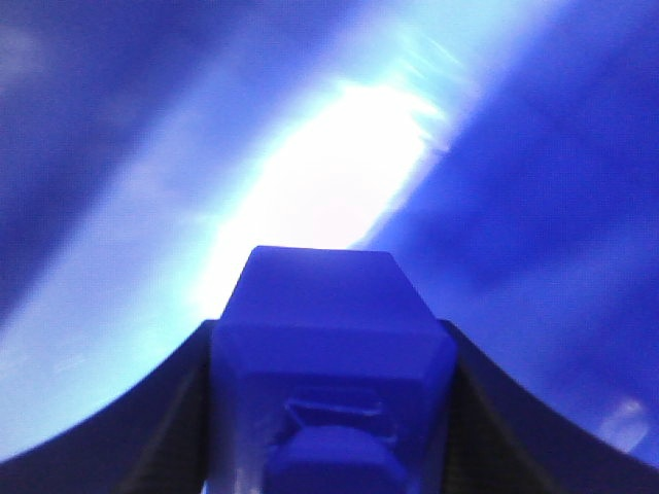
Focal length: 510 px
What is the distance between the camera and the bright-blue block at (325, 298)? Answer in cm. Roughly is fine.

around 11 centimetres

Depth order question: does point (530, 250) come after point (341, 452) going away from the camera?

yes

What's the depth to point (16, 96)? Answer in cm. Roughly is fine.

around 17 centimetres

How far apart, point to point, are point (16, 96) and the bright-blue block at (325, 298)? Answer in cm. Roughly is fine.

around 13 centimetres

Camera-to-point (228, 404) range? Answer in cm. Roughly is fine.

around 9 centimetres

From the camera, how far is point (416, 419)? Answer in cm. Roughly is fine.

around 9 centimetres

